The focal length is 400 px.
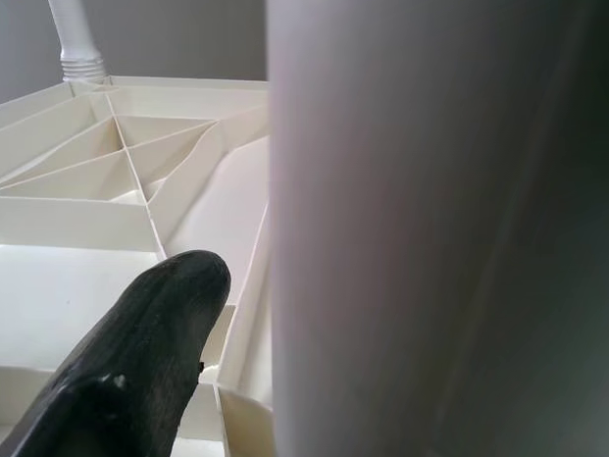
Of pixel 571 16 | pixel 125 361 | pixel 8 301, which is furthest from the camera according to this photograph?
pixel 8 301

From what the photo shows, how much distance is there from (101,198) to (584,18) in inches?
11.71

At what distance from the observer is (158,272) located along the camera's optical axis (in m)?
0.082

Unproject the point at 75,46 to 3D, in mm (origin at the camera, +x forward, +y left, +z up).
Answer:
(473, 283, 224)

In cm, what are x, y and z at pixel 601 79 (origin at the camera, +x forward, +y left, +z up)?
(8.0, -6.3, 3.1)

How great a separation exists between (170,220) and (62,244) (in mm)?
66

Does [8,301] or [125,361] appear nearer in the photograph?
[125,361]

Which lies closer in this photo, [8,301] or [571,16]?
[571,16]

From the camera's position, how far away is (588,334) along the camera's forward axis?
0.089 metres

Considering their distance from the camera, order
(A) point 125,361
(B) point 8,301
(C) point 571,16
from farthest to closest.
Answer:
(B) point 8,301 > (C) point 571,16 > (A) point 125,361

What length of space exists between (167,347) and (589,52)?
0.102 meters

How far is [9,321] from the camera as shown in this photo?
0.187 m

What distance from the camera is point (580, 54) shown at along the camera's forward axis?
0.263ft

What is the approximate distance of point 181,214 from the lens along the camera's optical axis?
268 millimetres

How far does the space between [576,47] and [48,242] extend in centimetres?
27.2

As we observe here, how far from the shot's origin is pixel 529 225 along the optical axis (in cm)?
9.3

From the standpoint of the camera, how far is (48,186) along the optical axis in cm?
27.0

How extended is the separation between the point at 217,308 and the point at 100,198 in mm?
241

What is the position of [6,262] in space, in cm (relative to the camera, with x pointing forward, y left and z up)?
(22.6, 17.4, -2.0)

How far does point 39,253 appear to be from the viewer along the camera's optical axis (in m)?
0.235

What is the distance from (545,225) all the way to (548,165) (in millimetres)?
14

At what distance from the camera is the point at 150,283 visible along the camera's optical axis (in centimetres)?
7.6
